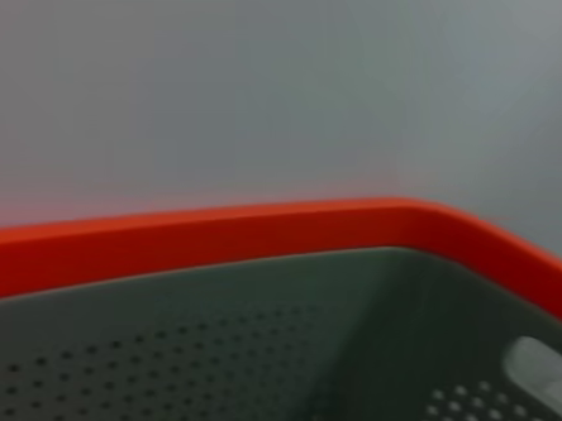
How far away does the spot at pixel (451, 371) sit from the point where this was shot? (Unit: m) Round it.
0.39

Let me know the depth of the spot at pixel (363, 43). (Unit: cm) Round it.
34

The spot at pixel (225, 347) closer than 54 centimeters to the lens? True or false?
true

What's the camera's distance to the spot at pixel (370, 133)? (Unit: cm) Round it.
37

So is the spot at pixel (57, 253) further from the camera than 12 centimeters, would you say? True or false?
true

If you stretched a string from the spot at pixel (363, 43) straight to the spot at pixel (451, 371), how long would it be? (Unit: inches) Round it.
7

